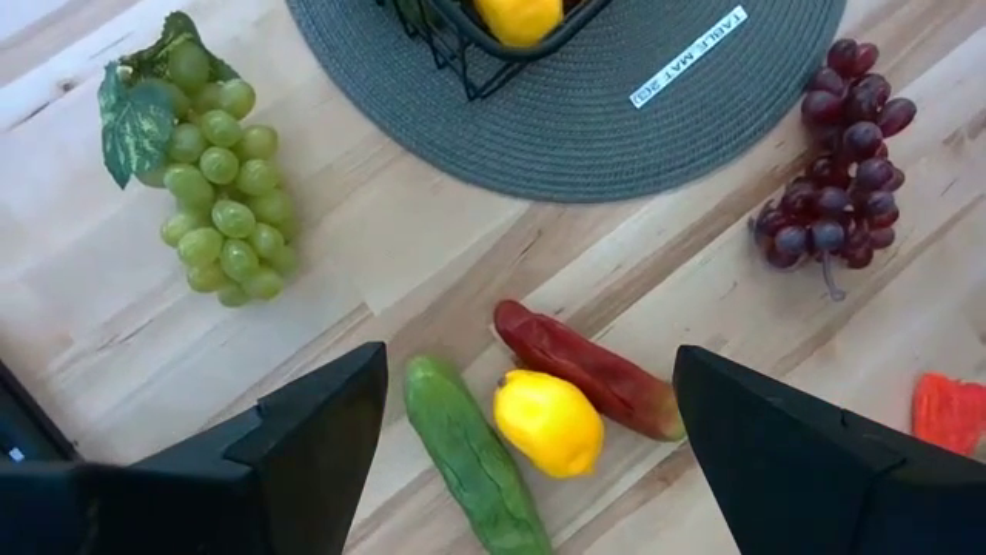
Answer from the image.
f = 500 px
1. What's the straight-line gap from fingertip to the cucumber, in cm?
16.9cm
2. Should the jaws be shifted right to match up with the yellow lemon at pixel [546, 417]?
yep
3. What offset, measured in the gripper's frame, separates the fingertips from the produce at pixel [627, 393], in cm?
right: 6.1cm, down: 9.5cm and forward: 14.0cm
